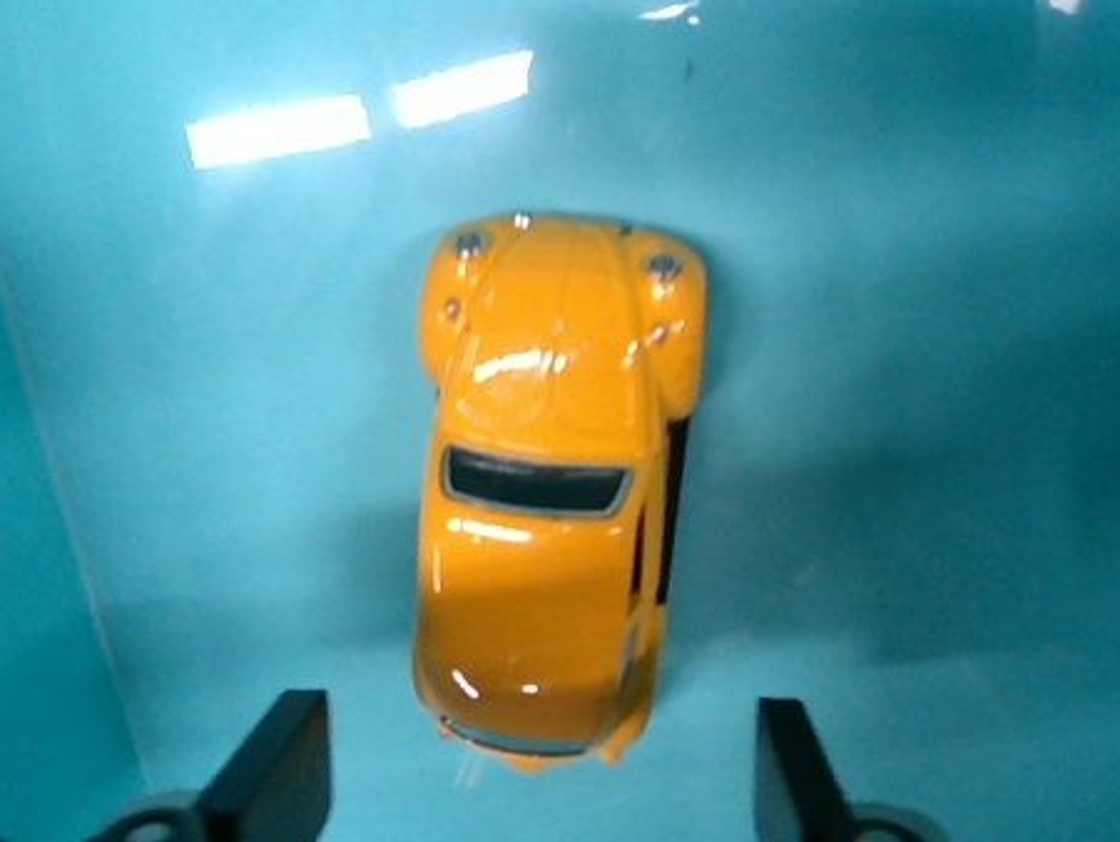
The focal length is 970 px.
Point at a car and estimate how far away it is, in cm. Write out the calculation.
Pixel: (558, 322)
Edge pixels: (555, 761), (563, 218)
Span in the image = sqrt((563 - 555)^2 + (761 - 218)^2) = 543 px
Real span: about 9.0 cm
Distance from the camera = focal length * real span / span in the image = 970 * 9.0 / 543 = 16.1 cm
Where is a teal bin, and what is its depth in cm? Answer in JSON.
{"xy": [1024, 372], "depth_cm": 17.2}
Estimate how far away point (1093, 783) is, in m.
0.20
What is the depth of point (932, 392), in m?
0.17
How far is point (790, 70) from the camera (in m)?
0.16
